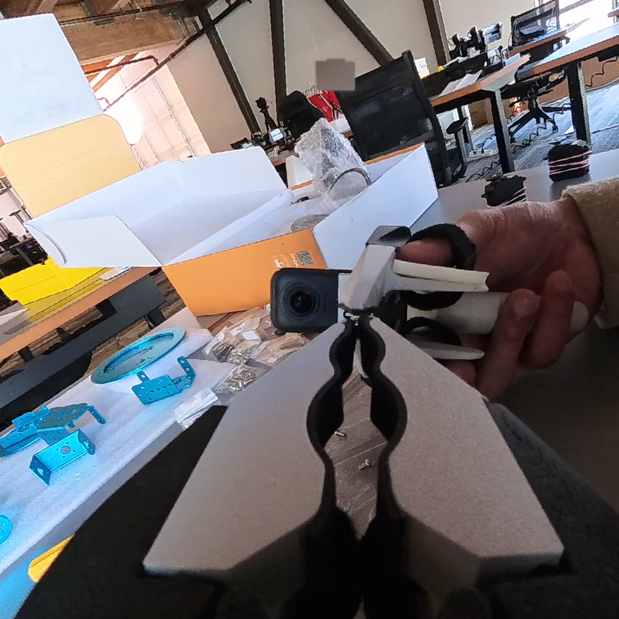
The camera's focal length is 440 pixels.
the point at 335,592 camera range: 188 mm
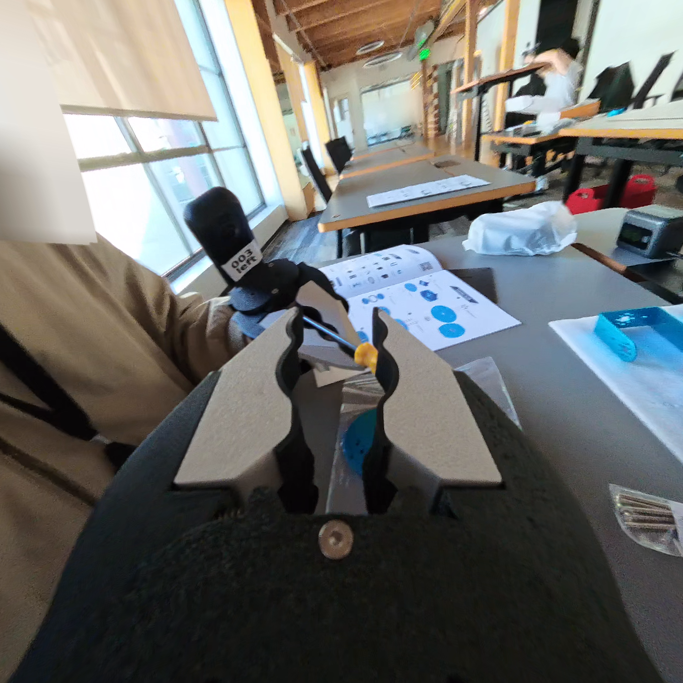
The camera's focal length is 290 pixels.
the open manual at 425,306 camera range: 467 mm
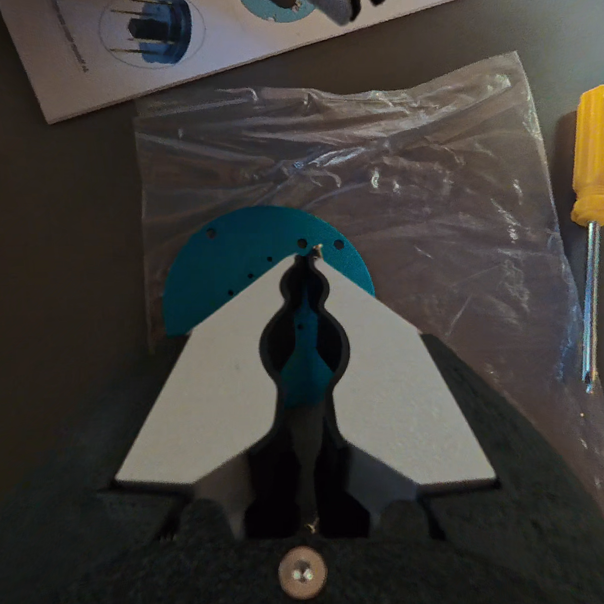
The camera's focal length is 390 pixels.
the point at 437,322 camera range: 159 mm
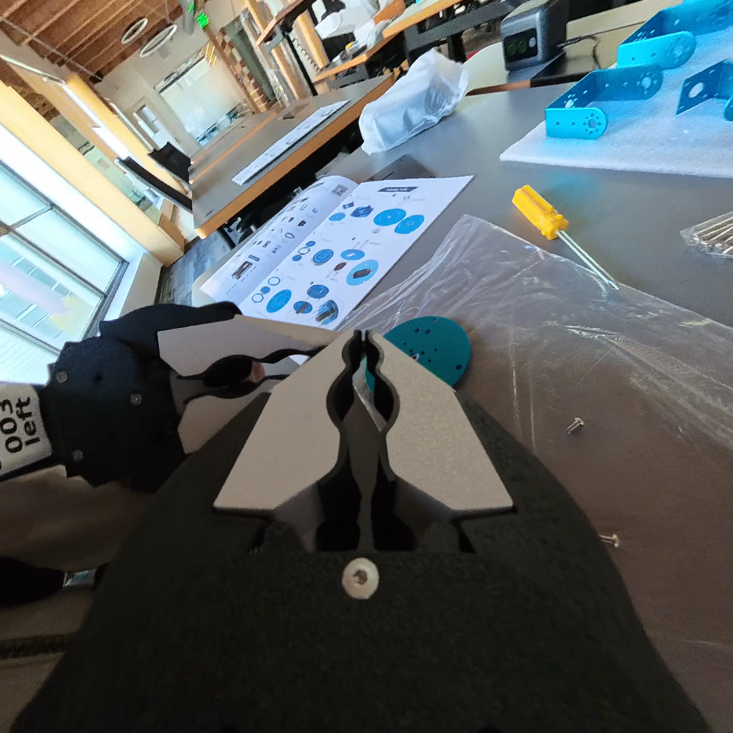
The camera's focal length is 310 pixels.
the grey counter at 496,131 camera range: 382 mm
